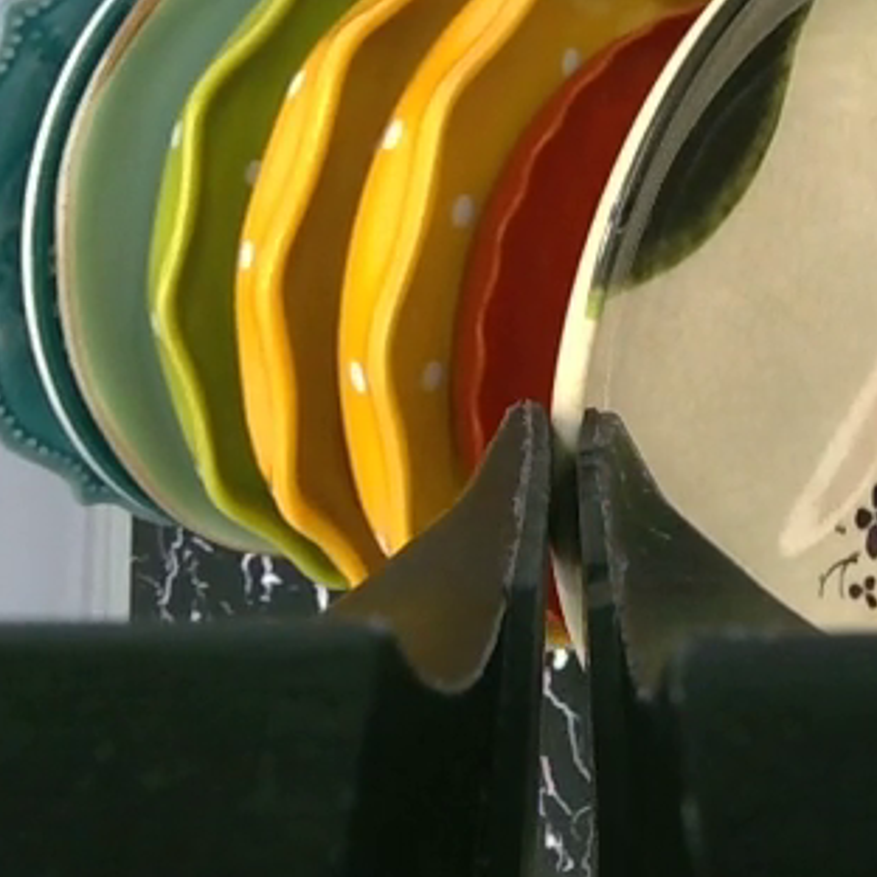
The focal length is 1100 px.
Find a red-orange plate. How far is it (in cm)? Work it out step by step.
Position in the image: (527, 271)
Endpoints: (464, 447), (617, 45)
Size in pixels = sqrt((617 - 464)**2 + (447 - 45)**2) = 430 px
True size ~ 9.5 cm
Distance = focal length * true size / size in pixels = 1100 * 9.5 / 430 = 24.3 cm
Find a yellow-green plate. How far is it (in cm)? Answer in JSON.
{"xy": [203, 285], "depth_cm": 25.1}
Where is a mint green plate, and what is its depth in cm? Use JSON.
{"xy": [111, 243], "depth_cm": 25.9}
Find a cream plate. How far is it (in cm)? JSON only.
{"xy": [855, 257], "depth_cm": 20.7}
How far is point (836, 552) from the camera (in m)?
0.222
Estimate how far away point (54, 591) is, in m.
0.736
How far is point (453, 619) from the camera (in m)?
0.077
